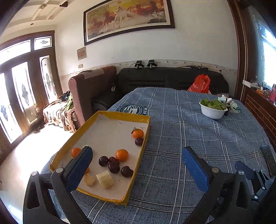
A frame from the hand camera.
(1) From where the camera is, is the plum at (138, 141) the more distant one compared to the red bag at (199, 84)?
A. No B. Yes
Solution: A
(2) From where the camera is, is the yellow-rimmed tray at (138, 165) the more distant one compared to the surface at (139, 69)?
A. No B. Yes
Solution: A
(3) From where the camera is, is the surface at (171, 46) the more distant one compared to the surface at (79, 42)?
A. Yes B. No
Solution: B
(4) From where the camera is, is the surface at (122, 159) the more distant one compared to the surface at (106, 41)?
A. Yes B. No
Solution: B
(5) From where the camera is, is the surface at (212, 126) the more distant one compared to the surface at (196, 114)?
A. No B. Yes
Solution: A
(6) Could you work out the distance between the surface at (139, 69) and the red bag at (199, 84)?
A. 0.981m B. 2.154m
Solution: A
